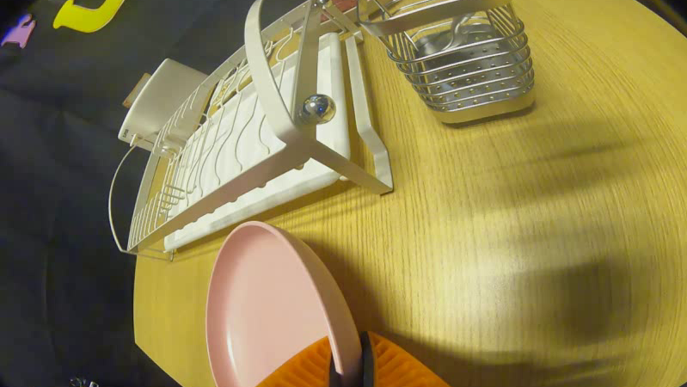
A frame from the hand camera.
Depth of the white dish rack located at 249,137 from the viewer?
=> 31.6 cm.
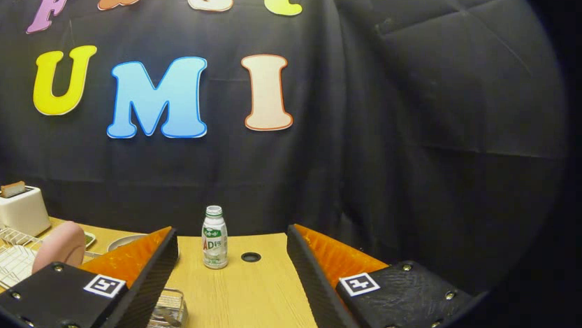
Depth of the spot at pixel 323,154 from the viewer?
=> 84.5 cm.
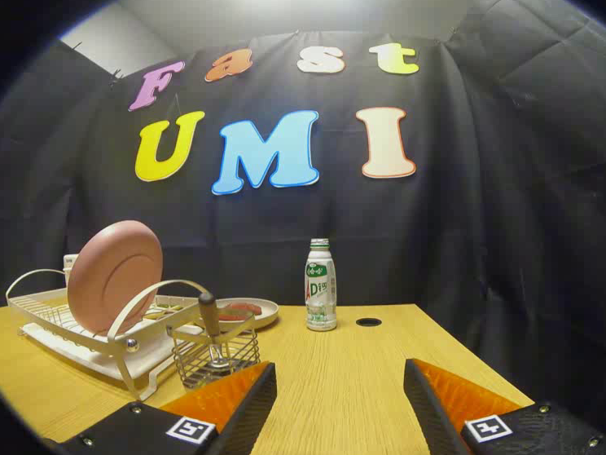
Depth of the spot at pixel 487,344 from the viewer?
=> 58.7 cm.
